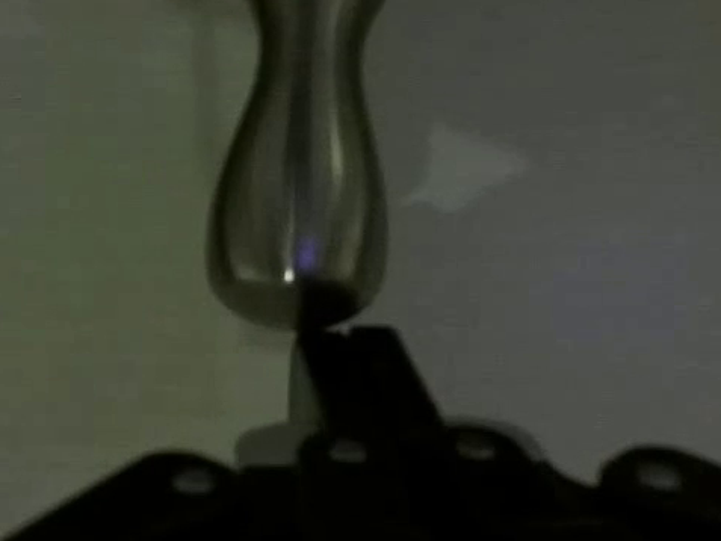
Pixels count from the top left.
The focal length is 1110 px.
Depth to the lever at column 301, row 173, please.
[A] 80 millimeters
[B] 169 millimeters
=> B
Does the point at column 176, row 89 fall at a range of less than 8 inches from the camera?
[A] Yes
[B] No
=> B
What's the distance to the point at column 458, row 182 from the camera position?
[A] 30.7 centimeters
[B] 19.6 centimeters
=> A
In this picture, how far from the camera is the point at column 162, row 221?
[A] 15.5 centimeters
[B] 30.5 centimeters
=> B
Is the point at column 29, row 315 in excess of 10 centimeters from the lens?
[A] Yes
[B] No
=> A
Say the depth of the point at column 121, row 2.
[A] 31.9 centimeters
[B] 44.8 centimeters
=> A
